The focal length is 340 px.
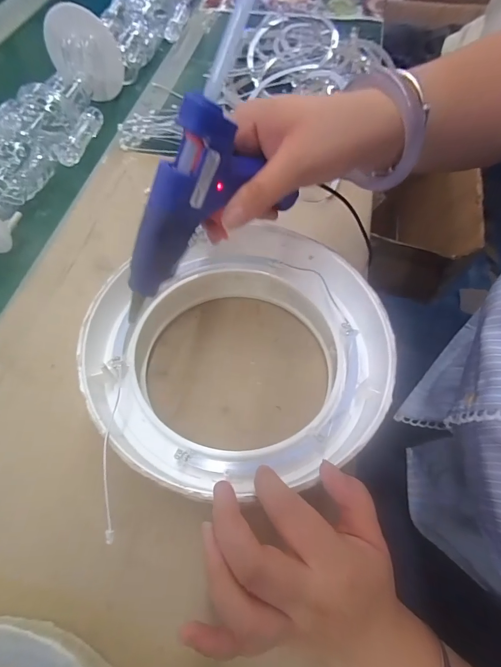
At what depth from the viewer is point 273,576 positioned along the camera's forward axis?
0.471 feet

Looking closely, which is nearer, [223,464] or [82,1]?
[223,464]

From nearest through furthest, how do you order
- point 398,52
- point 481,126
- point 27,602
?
point 27,602
point 481,126
point 398,52

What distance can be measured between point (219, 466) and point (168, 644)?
0.113 m

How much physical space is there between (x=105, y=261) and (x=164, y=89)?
0.331 meters

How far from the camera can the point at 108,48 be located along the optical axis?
0.484 m

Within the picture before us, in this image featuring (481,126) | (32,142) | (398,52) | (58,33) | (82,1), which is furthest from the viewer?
(398,52)

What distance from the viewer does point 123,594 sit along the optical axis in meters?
0.209

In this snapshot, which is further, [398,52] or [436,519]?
[398,52]

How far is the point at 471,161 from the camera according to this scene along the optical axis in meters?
0.319

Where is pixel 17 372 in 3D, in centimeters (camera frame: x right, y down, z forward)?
(-20.4, 3.6, 28.4)

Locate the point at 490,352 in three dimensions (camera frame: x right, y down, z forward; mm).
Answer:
(155, 15, 234)

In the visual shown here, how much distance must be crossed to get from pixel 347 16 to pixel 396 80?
23.41 inches

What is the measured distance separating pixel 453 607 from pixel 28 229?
1.852ft

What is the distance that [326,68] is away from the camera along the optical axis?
48.0 cm

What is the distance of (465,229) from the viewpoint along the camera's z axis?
56.6 centimetres

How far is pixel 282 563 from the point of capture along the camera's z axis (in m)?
0.150

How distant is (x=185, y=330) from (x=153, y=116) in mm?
346

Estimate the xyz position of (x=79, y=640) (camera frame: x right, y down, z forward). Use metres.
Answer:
(-0.108, 0.194, 0.192)

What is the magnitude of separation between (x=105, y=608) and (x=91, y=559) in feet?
0.102

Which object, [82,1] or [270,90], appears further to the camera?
[82,1]

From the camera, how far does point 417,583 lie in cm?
28.5

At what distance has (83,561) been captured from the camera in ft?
0.713
